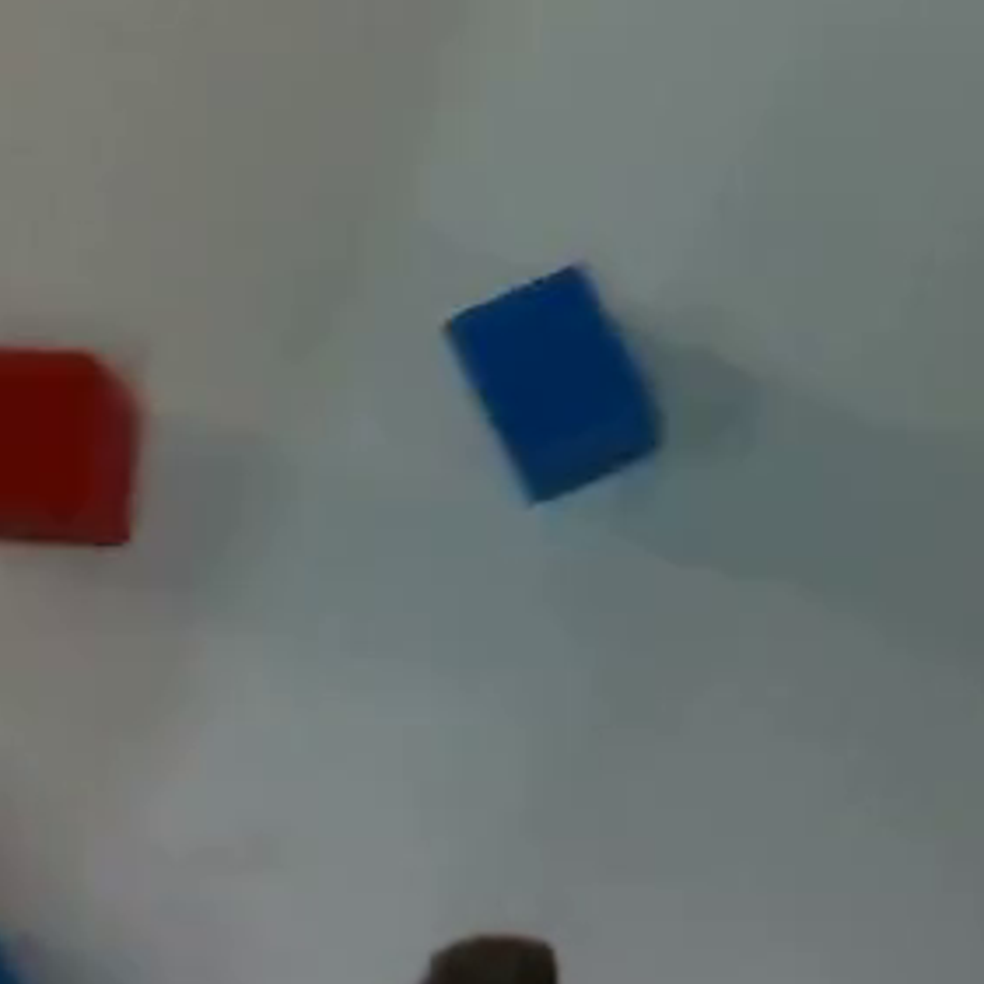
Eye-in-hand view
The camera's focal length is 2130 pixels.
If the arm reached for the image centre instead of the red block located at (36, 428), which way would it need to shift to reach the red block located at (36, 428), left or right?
Left
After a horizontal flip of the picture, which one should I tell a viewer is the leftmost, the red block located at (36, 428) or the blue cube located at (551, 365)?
The blue cube
